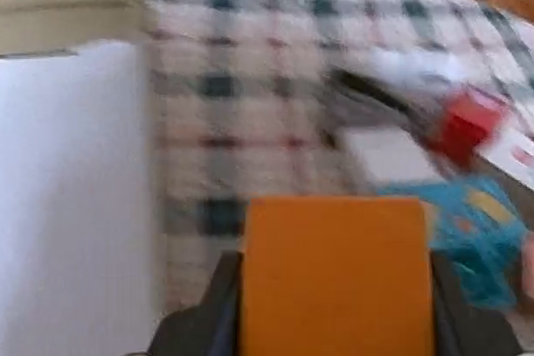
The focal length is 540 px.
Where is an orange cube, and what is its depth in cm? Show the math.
Location: (336, 274)
Edge pixels: (241, 288), (431, 290)
Size in pixels = sqrt((431 - 241)**2 + (290 - 288)**2) = 190 px
Physical size ~ 3.7 cm
Distance from the camera = focal length * physical size / size in pixels = 540 * 3.7 / 190 = 10.5 cm
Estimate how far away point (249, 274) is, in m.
0.102
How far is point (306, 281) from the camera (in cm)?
10.1
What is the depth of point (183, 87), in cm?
32.6
